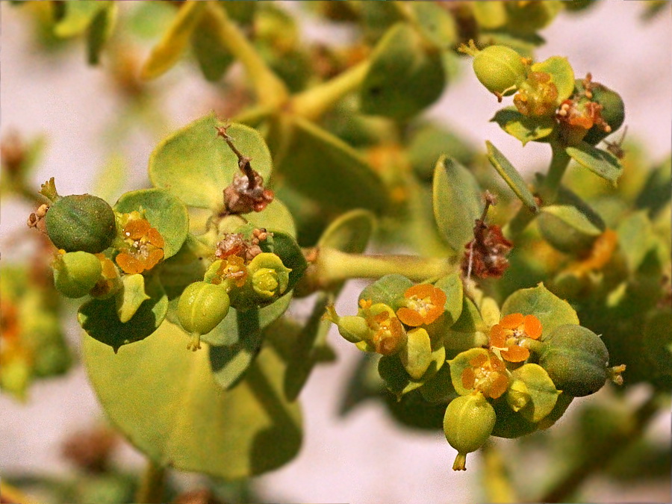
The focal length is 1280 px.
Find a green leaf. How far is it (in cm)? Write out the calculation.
Location: (196, 406)
Edges: (85, 363), (300, 443)
Apparent span = √((300 - 85)² + (443 - 363)²) = 229 px
Real span ≈ 1.7 cm
Depth = focal length × real span / apparent span = 1280 × 1.7 / 229 = 9.5 cm
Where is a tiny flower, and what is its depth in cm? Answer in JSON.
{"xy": [140, 246], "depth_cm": 7.7}
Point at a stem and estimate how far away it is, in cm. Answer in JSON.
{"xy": [375, 266], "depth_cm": 8.6}
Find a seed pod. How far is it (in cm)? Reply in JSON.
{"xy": [468, 425], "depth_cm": 7.3}
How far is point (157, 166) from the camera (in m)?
0.085
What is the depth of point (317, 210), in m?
0.126
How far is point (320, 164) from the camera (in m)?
0.116
